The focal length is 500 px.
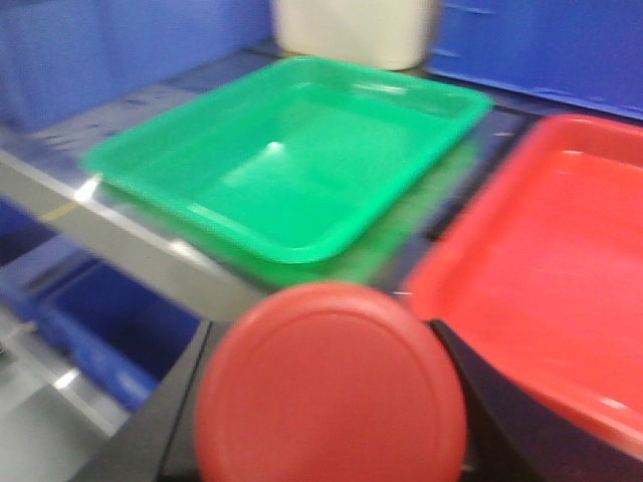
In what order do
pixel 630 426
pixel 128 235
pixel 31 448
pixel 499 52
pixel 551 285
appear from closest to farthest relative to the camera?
pixel 630 426 → pixel 551 285 → pixel 128 235 → pixel 499 52 → pixel 31 448

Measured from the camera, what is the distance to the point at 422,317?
0.279 meters

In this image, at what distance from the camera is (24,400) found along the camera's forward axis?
42.75 inches

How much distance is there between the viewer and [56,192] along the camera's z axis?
1.442 ft

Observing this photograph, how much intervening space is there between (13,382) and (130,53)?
900mm

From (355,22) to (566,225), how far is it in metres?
0.384

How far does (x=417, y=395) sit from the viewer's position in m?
0.077

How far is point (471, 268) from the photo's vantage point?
339mm

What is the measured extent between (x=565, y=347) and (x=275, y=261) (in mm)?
187

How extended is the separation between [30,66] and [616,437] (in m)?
0.565

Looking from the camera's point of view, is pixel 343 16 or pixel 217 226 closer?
pixel 217 226

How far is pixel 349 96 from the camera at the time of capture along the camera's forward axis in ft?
1.925

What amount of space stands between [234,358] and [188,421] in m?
0.017

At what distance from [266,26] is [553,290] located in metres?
0.600

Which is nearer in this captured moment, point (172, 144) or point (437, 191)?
point (437, 191)

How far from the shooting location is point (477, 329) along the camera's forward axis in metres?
0.306

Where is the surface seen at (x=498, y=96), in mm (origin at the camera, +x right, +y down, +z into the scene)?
(210, -152, 585)

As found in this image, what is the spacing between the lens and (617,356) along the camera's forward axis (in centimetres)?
28.7

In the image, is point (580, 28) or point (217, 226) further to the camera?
point (580, 28)

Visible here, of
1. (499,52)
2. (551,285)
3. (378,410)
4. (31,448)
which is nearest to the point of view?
(378,410)

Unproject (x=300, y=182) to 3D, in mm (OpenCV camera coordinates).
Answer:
(-17, -39, 444)

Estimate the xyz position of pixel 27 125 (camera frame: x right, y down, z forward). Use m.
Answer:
(-0.307, -0.106, 0.524)

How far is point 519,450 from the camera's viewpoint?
70 millimetres
